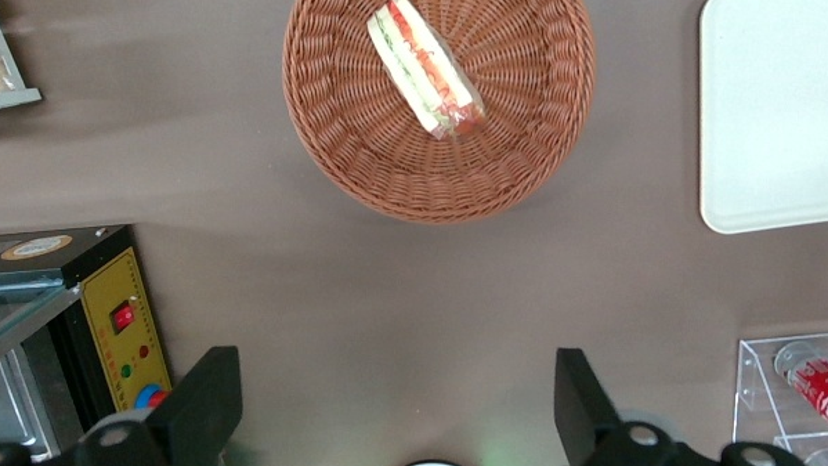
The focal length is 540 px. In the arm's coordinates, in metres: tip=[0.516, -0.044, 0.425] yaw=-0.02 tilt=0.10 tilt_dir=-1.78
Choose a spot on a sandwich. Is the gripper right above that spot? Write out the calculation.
Sandwich: pixel (426, 67)
Spot straight below the gripper: (434, 129)
Error right in the picture ≈ -0.004 m
Error up in the picture ≈ 0.070 m
Picture right, in the arm's axes = (cos(yaw), sin(yaw)) = (cos(-0.02), sin(-0.02)) = (1.000, -0.020)
Picture up, in the arm's axes = (-sin(yaw), cos(yaw)) = (0.020, 1.000)
Move = error right * picture right + error up * picture up = -0.004 * (1.000, -0.020) + 0.070 * (0.020, 1.000) = (-0.003, 0.070) m
Goal = tip + move = (0.516, -0.044) + (-0.003, 0.070) = (0.513, 0.026) m
Distance to move = sqrt((-0.003)^2 + 0.070^2) = 0.070 m
Lined up (within 0.02 m)? 0.070 >= 0.02, so no
